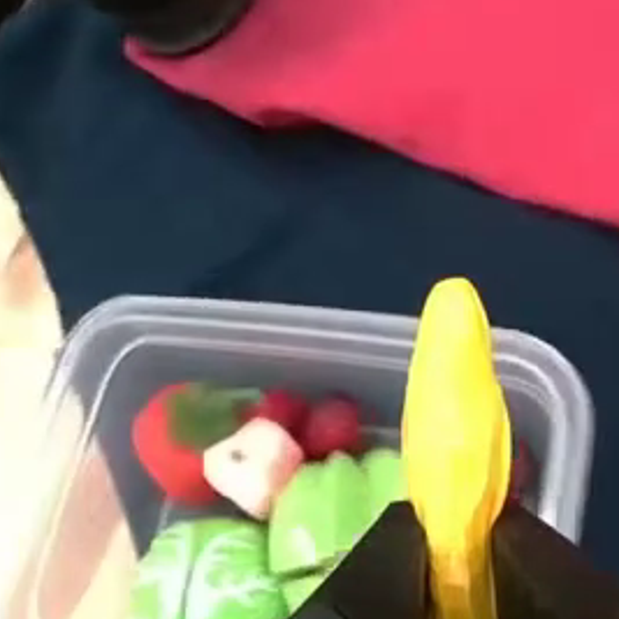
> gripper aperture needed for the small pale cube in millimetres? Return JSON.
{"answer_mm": 28}
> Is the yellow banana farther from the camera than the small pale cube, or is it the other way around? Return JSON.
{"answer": "small pale cube"}
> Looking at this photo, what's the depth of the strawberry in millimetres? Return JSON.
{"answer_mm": 249}
